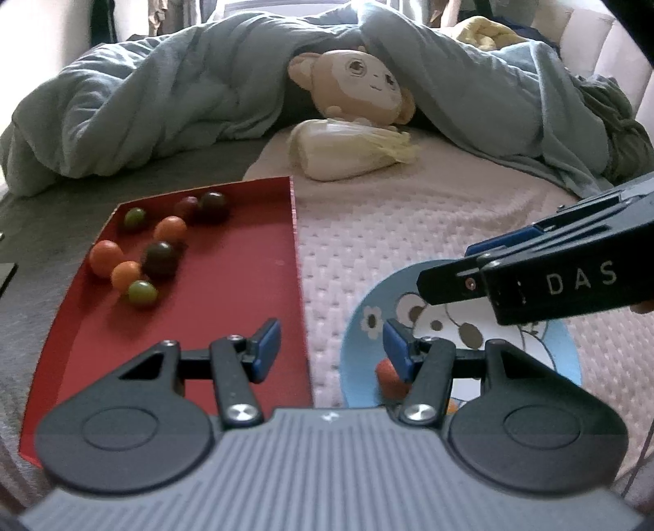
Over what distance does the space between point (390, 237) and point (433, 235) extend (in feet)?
0.168

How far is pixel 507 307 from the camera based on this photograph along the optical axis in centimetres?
8.2

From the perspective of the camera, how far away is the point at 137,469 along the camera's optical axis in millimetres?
34

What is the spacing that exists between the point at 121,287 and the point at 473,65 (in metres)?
0.672

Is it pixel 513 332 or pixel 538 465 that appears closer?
pixel 538 465

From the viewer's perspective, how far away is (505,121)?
1.553 ft

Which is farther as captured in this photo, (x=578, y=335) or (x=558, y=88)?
(x=558, y=88)

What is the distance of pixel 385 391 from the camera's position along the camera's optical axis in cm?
19.0

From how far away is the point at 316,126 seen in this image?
376 millimetres

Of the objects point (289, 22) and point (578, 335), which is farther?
point (289, 22)

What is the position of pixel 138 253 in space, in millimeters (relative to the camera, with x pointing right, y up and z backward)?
(-223, -3, -298)

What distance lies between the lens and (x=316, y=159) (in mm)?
384

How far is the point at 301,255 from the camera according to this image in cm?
30.2

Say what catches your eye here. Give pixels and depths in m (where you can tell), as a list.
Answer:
- orange fruit (451, 406)
- red tray (229, 294): 0.260 m
- reddish fruit (386, 375): 0.191 m

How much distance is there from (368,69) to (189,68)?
331 millimetres

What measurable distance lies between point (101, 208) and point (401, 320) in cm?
45.1

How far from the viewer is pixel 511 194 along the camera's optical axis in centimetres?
41.0

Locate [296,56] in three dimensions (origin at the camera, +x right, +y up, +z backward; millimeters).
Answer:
(-62, 336, -445)
